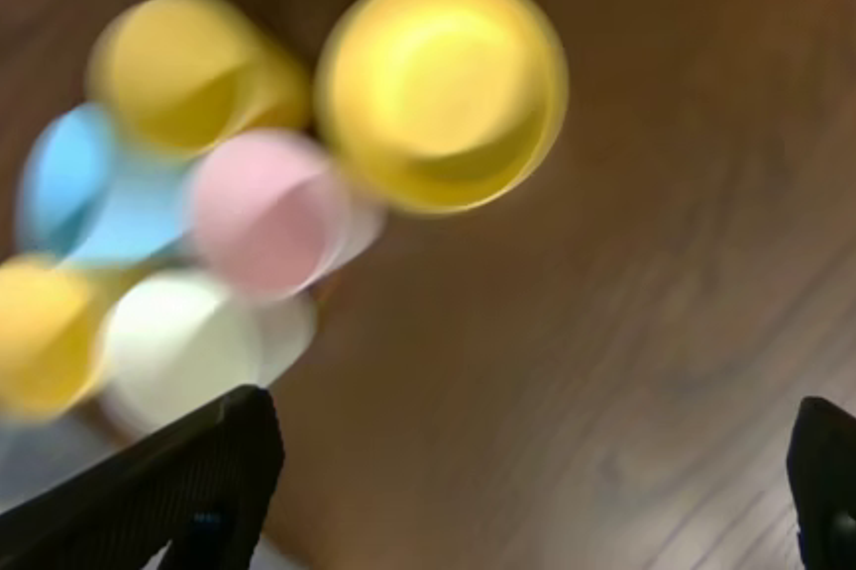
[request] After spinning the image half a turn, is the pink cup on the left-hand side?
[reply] no
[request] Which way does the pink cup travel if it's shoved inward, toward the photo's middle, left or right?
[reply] right
